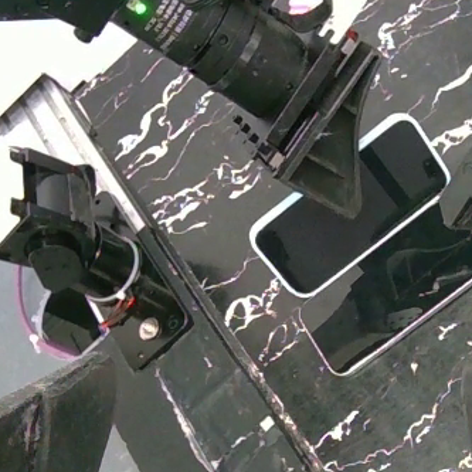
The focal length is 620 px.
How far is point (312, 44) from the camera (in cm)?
37.0
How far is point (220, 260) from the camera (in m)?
0.545
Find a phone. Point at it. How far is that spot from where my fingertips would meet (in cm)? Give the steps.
Where the fingertips would meet: at (286, 367), depth ≈ 14.9 cm
Phone: at (311, 244), depth ≈ 50.0 cm
Ahead = object depth − fingertip depth = 50.0 − 14.9 = 35.1 cm
Right of the fingertips ≈ 0.2 cm
Down from the fingertips ≈ -5.8 cm
Total distance = √(ahead² + right² + down²) = √(35.1² + 0.2² + (-5.8)²) = 35.6 cm
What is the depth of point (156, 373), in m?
0.529
